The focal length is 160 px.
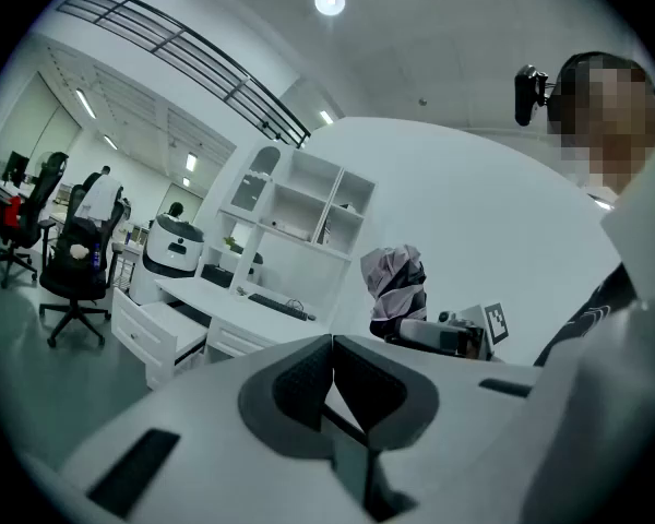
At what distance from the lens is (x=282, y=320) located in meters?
0.945

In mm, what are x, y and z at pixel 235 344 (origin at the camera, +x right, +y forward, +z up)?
(-421, 654, -380)

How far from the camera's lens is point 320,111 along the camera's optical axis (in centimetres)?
320.3

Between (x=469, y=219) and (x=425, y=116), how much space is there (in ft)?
10.936

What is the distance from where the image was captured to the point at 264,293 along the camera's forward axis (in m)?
1.214

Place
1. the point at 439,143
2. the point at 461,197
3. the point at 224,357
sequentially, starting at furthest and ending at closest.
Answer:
the point at 439,143
the point at 461,197
the point at 224,357

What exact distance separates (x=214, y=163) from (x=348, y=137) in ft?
9.805

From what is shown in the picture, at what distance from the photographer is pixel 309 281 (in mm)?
1581

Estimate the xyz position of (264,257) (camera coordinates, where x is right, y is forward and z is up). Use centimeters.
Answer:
(-82.4, 208.1, 6.2)

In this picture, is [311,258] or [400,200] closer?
[400,200]

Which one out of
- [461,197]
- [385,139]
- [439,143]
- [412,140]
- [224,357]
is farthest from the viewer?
[385,139]

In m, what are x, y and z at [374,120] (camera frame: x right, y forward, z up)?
(0.677, 1.849, 2.015)

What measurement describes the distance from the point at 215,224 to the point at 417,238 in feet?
4.597

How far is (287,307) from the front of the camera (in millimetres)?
1181

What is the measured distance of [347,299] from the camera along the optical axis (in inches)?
45.70

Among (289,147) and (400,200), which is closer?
(289,147)

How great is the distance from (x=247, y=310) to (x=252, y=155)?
107.9cm

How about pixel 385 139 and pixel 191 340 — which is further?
pixel 385 139

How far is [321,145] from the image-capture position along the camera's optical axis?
234.6 centimetres

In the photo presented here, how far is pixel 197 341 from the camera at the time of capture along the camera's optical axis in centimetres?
57.7

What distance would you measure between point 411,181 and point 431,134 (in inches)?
28.51

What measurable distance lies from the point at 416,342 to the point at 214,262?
136.1 cm

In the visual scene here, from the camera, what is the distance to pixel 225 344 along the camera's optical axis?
0.649 meters
